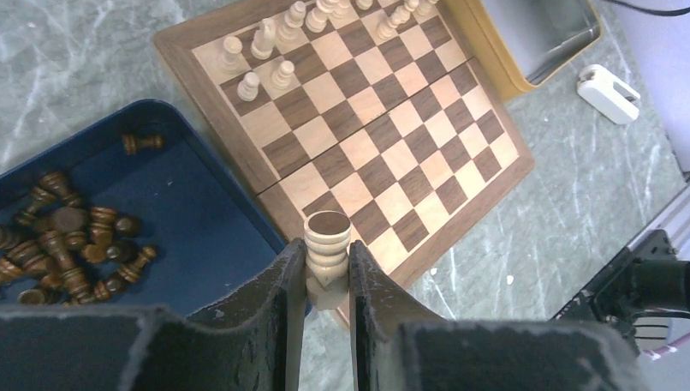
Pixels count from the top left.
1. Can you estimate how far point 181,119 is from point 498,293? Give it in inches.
The distance is about 14.3 inches.
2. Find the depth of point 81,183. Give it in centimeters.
Looks like 26.4 centimeters.
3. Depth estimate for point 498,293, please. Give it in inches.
About 16.1 inches from the camera.
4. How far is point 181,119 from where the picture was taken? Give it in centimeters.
24.9 centimeters from the camera.
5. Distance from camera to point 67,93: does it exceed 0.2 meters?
Yes
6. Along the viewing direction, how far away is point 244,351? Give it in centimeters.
Maybe 5.1 centimeters.
